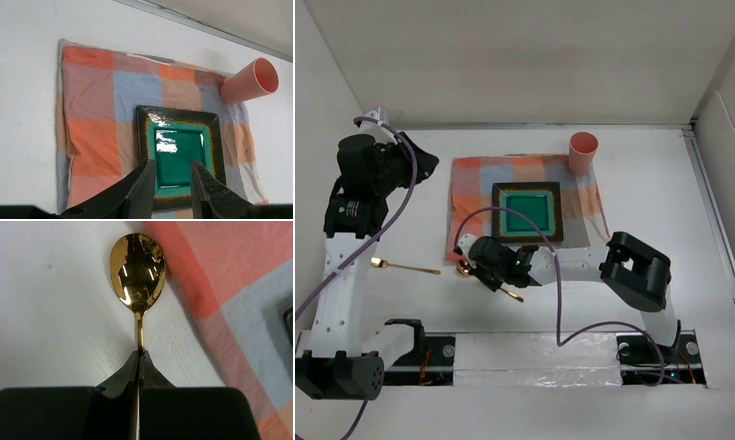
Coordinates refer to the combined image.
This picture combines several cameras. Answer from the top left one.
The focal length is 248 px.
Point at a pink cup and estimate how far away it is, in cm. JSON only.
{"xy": [250, 81], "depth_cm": 54.7}
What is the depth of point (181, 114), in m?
0.539
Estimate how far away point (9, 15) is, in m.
0.414
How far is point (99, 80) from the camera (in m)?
0.459
